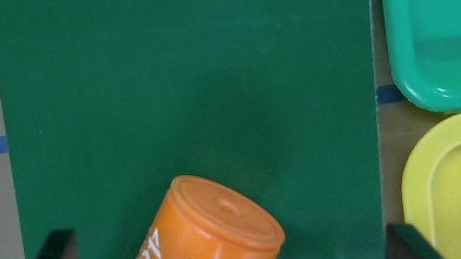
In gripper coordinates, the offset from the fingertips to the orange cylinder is 0.2 in left, 0.2 in down and 0.3 in forward.
